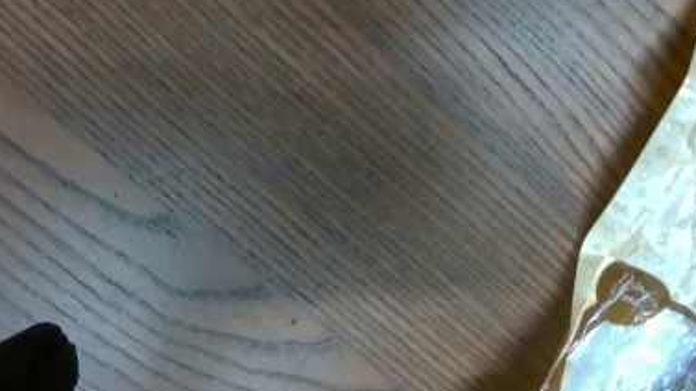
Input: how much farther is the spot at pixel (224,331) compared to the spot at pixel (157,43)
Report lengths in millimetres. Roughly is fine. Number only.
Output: 30
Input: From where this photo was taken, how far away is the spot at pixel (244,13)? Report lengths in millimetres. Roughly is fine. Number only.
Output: 178
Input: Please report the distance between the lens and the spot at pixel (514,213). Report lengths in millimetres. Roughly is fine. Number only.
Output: 194
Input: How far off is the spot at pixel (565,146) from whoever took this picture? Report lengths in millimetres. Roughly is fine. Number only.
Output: 187
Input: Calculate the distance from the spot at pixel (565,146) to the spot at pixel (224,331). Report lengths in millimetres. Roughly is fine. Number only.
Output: 129
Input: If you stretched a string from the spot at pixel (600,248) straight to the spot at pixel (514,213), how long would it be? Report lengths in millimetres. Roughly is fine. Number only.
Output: 30
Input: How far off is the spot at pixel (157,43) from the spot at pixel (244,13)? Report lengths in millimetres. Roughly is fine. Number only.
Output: 28
